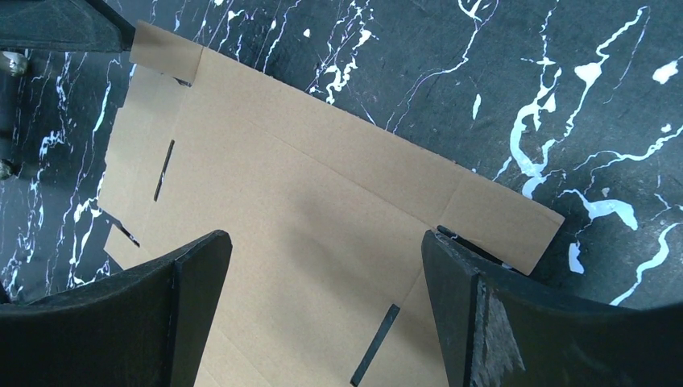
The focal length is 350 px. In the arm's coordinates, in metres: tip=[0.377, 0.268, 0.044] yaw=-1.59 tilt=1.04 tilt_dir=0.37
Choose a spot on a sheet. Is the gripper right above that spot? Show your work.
Sheet: pixel (305, 185)
Where the gripper would land: (356, 235)
Offset right in the picture ≈ -0.030 m
Offset up in the picture ≈ 0.025 m
Picture right, in the arm's axes = (cos(yaw), sin(yaw)) = (cos(-1.59), sin(-1.59)) = (-0.019, -1.000)
Picture up, in the arm's axes = (-sin(yaw), cos(yaw)) = (1.000, -0.019)
Move = offset right · picture right + offset up · picture up = -0.030 · (-0.019, -1.000) + 0.025 · (1.000, -0.019) = (0.026, 0.030) m
Goal = tip + move = (0.377, 0.268) + (0.026, 0.030) = (0.403, 0.298) m
Length of the move = √(0.026² + 0.030²) = 0.040 m
Lined up (within 0.02 m)? 0.040 ≥ 0.02, so no
